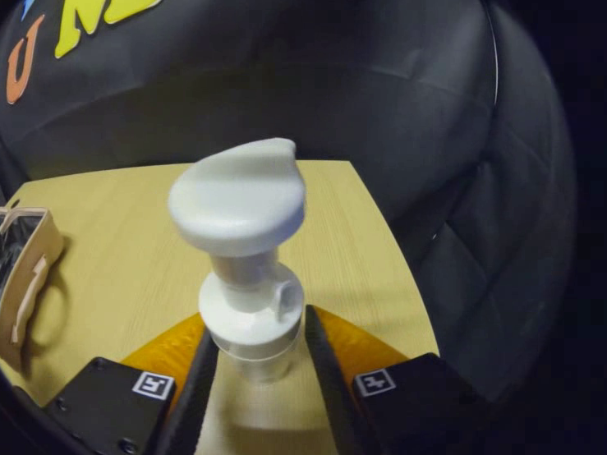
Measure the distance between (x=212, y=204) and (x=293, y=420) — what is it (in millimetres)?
234

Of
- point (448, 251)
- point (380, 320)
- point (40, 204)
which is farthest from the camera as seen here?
point (448, 251)

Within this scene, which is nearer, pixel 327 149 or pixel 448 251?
pixel 327 149

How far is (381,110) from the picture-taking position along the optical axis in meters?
0.505

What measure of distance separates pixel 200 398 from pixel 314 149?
556mm

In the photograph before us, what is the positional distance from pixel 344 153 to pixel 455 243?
0.446 m

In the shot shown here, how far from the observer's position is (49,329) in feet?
0.649

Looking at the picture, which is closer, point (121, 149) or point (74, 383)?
point (74, 383)

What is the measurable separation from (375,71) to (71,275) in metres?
0.664

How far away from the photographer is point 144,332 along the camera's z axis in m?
0.232

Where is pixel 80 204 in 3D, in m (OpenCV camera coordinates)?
(-0.422, -0.050, 0.387)

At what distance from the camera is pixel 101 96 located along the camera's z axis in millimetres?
395

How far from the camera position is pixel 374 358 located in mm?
101

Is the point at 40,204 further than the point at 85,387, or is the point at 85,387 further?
the point at 40,204

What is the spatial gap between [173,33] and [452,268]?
0.942 meters

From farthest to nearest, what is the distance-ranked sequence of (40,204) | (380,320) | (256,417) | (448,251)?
(448,251), (40,204), (380,320), (256,417)

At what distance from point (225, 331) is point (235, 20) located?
527mm

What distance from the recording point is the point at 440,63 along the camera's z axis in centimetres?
42.5

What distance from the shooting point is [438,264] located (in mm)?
769

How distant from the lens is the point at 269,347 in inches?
4.45

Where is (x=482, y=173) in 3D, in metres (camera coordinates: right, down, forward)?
(0.489, -0.157, 0.595)

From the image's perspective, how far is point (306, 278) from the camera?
315 mm

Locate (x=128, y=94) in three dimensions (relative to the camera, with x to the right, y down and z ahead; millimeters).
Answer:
(-347, -318, 408)
